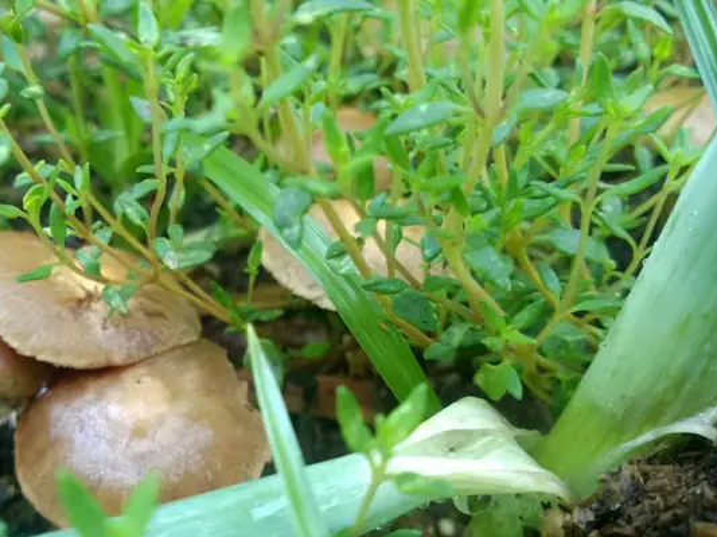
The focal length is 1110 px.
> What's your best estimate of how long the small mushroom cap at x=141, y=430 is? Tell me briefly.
About 3.3 centimeters, I think.
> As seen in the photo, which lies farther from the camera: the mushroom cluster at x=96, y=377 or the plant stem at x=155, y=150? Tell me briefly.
The farther one is the mushroom cluster.
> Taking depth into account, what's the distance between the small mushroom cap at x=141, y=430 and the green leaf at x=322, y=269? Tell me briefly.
Estimated: 3.3 centimeters.
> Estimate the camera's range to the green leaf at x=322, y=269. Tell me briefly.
Depth: 13.5 centimeters.
